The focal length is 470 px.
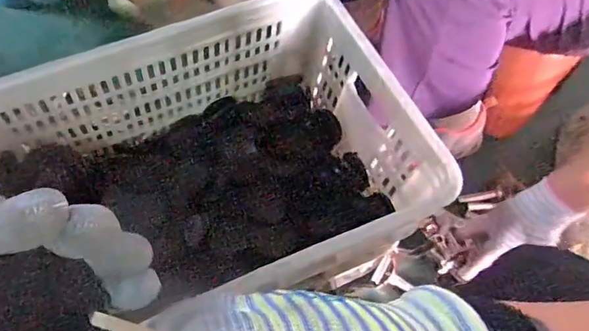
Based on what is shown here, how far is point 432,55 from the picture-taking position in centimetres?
64.5

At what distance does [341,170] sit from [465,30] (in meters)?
0.251

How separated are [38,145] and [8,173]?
0.185ft

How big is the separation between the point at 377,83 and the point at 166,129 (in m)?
0.342

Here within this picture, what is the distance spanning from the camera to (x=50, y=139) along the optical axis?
0.644 metres

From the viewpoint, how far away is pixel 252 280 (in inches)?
23.27

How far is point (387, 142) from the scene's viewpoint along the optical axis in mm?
663

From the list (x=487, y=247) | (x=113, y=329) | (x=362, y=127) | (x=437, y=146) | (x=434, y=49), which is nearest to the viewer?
(x=113, y=329)

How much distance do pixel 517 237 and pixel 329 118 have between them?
0.318 metres

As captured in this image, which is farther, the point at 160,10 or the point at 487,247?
the point at 160,10

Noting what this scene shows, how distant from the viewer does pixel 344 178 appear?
0.731 meters

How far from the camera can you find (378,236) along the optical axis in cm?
67.3

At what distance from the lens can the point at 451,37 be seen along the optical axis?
61.5 centimetres

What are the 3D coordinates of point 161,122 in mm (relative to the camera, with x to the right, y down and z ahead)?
(-215, -70, 745)

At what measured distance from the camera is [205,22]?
634mm

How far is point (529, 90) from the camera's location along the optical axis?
0.947 metres

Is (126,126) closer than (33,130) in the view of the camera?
No

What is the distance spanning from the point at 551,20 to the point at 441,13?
18.0 centimetres

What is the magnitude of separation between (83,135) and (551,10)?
0.643m

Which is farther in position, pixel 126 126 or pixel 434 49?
pixel 126 126

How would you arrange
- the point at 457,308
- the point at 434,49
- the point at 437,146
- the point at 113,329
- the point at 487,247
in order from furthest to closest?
the point at 487,247, the point at 434,49, the point at 437,146, the point at 457,308, the point at 113,329

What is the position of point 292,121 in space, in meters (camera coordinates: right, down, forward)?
(-0.006, -0.072, 0.792)

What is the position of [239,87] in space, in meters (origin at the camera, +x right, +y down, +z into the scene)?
(-0.092, -0.128, 0.782)
